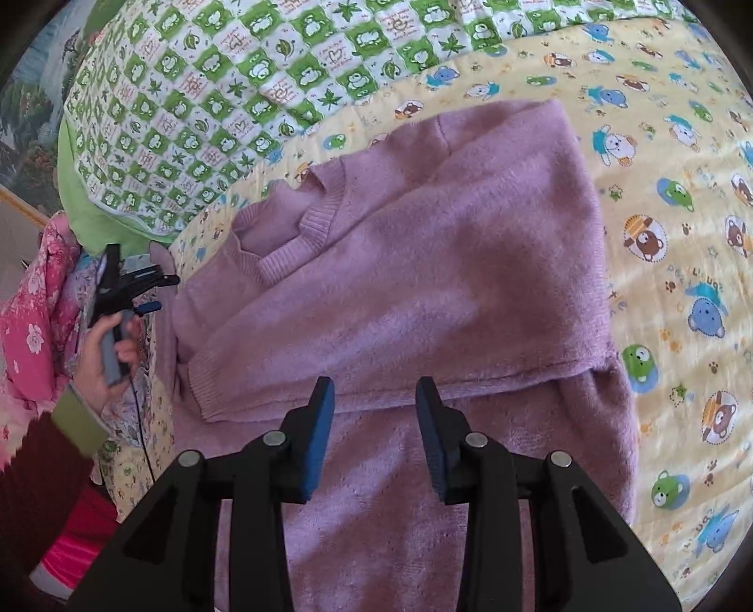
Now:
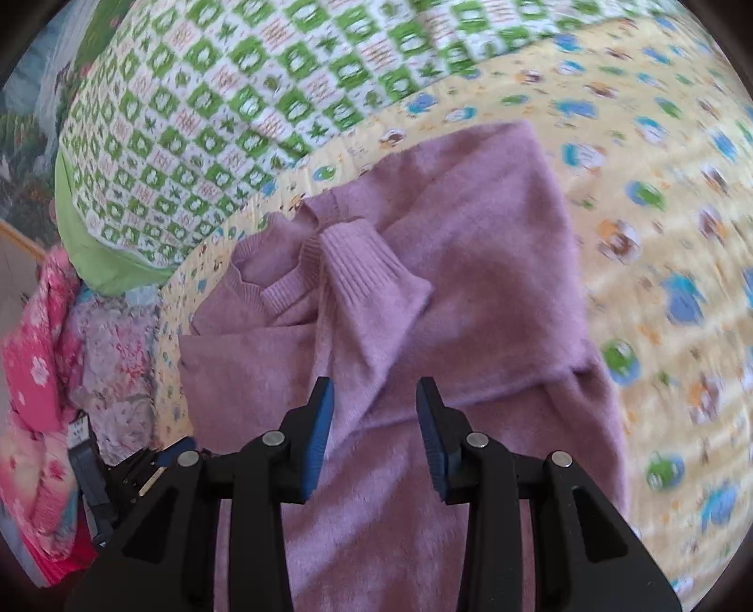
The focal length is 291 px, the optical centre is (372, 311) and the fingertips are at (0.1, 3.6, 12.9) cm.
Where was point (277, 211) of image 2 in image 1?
[281, 179]
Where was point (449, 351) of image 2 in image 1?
[460, 337]
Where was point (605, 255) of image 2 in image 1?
[632, 252]
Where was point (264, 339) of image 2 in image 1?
[260, 311]
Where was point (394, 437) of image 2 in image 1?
[389, 425]
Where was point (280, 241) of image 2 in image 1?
[281, 210]
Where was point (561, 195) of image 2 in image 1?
[590, 183]
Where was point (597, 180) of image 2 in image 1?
[627, 172]
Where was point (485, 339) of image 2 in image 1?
[501, 328]
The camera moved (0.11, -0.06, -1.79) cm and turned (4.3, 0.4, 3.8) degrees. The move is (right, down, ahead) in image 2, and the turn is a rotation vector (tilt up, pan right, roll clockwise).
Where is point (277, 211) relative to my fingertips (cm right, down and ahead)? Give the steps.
Match in image 1: (281, 179)
Lens distortion: too large to triangulate
Depth ≈ 30.7 cm
Right of the camera ≈ -10.9 cm
Down from the camera ≈ -11.5 cm
Offset = (right, down, depth) − fingertips = (-10.9, -11.5, 30.7) − (0.1, 3.6, 12.9) = (-11.0, -15.1, 17.8) cm
Between the fingers? no
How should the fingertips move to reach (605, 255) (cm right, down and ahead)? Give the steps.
Match in image 1: (632, 252)
Lens distortion: too large to triangulate
Depth ≈ 13.7 cm
Right of the camera ≈ 14.6 cm
Down from the camera ≈ -3.5 cm
Offset = (right, down, depth) − fingertips = (14.6, -3.5, 13.7) − (0.1, 3.6, 12.9) = (14.5, -7.1, 0.8) cm
Between the fingers? no
